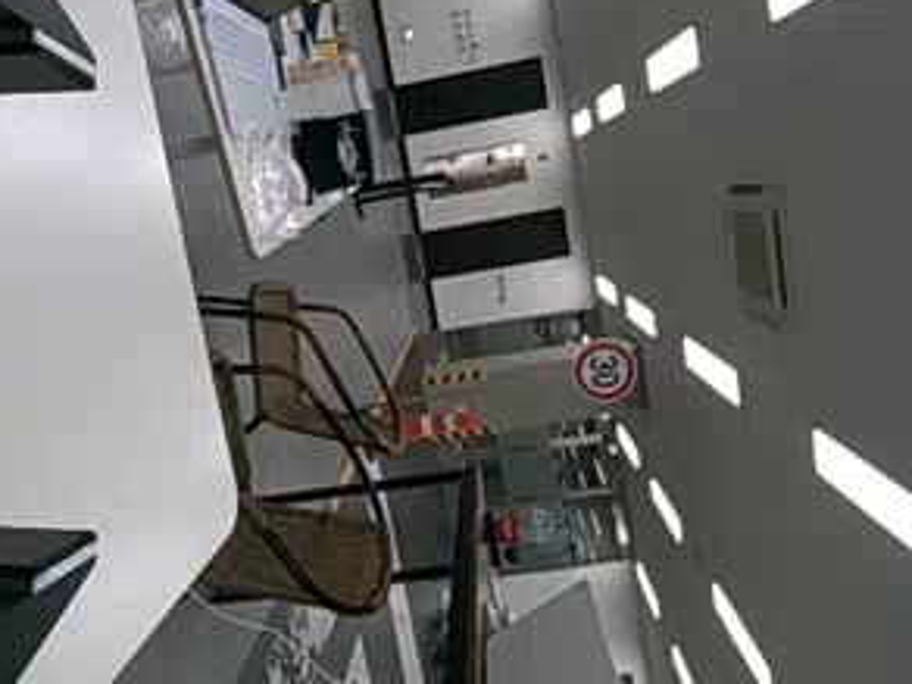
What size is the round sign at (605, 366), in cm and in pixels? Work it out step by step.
True size ~ 42.9 cm
Endpoints: (605, 342), (605, 401)
Size in the image = 401 - 342 = 59 px
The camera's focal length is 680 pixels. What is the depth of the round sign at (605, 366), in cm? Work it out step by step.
Distance from the camera = focal length * true size / size in the image = 680 * 42.9 / 59 = 494.4 cm
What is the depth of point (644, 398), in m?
8.024
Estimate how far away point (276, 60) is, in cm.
151.8
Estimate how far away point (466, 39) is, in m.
9.992
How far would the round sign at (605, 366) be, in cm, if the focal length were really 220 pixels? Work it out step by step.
Distance from the camera = focal length * true size / size in the image = 220 * 42.9 / 59 = 160.0 cm
